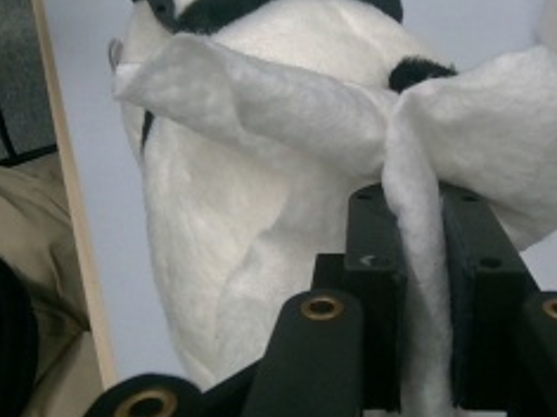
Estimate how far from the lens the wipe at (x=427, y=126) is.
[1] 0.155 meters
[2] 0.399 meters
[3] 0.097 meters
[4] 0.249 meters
3
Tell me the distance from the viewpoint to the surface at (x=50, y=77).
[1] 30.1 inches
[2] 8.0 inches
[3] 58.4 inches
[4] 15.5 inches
4
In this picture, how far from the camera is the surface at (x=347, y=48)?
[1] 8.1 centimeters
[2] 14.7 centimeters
2
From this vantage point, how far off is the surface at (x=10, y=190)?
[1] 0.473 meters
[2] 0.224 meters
1
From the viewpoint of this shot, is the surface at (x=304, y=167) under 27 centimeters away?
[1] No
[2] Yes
2
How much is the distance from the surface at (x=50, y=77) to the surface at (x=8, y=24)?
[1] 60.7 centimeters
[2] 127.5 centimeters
2
